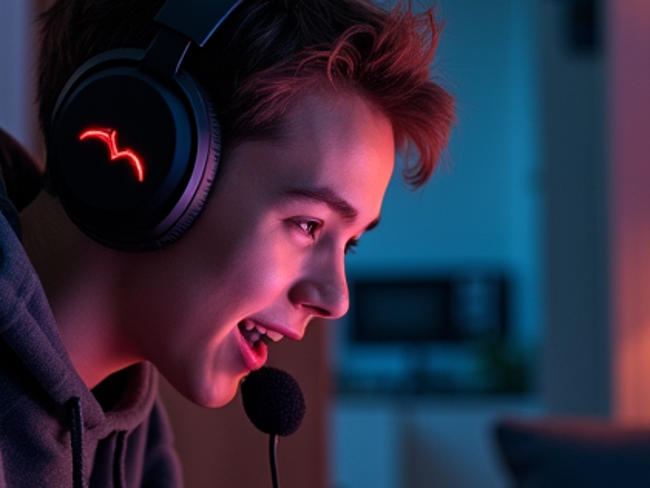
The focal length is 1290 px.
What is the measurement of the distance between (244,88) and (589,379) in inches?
119

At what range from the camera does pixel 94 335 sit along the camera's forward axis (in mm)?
977

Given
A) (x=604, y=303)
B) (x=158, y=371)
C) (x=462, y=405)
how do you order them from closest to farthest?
1. (x=158, y=371)
2. (x=604, y=303)
3. (x=462, y=405)

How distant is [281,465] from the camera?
300cm

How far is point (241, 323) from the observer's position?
941mm

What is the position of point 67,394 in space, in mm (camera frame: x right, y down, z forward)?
(-171, 100, 847)

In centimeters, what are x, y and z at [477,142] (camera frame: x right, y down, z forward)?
(74, -49, 633)

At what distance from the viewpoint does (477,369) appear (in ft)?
17.5

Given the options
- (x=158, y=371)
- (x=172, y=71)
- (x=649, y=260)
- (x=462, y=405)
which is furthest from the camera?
(x=462, y=405)

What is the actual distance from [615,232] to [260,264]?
2.21m

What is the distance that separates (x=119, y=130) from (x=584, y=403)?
122 inches

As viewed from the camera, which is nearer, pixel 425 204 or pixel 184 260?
pixel 184 260

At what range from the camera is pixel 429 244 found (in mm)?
6368

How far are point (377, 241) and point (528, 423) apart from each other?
420 cm

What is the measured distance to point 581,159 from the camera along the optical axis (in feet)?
12.6

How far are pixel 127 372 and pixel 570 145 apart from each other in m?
2.97

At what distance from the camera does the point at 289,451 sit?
2990mm

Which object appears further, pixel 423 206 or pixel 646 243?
pixel 423 206

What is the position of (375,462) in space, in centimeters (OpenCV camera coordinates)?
(19, 79, 462)

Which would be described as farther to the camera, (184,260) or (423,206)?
(423,206)

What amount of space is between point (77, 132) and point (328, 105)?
0.19 meters

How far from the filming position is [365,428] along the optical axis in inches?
182

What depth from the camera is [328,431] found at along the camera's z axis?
3.00 m
